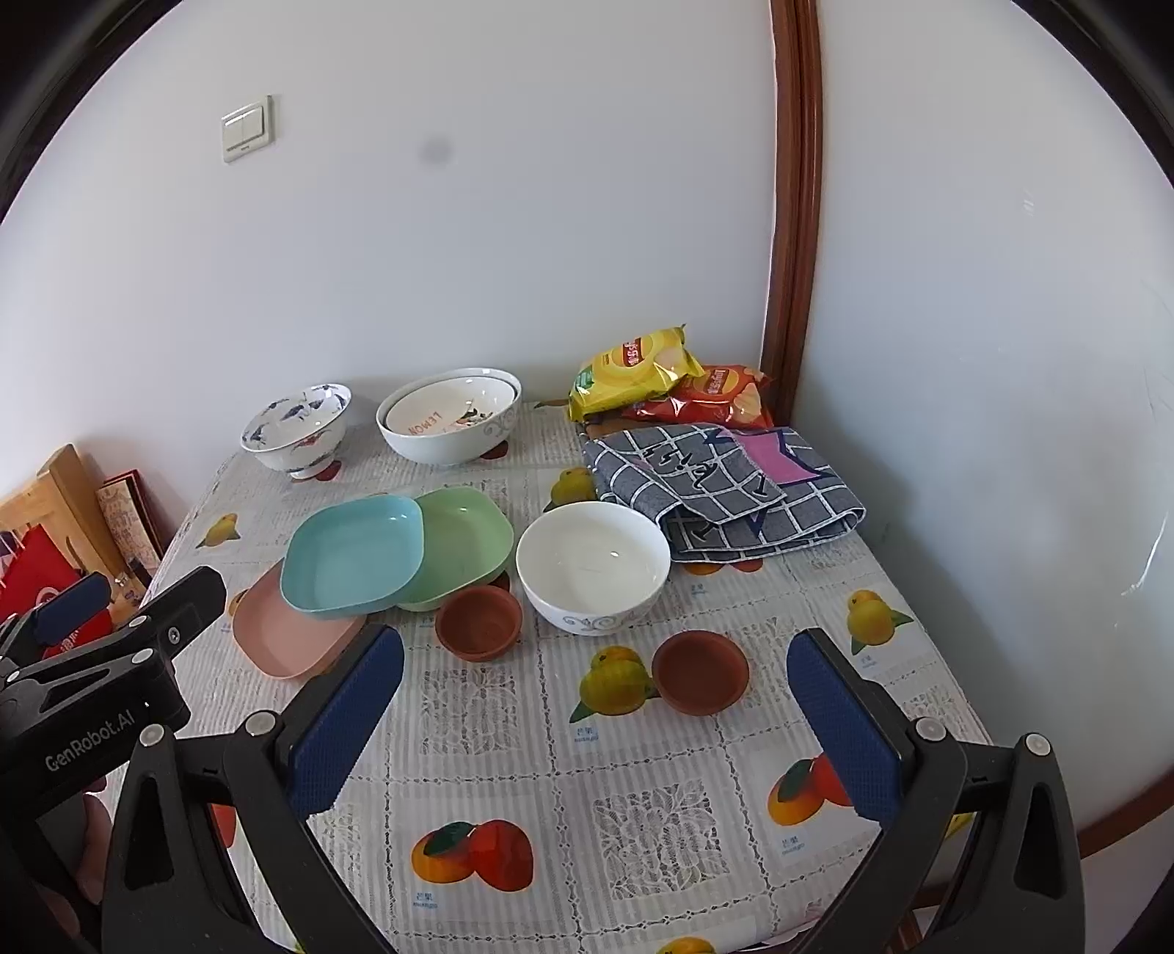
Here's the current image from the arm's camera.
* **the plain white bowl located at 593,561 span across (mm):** 122
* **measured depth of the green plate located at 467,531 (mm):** 459
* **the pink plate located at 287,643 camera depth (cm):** 33.8
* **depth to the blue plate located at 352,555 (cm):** 39.0
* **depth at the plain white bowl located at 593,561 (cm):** 39.5
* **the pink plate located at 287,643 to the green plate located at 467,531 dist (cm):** 22.3
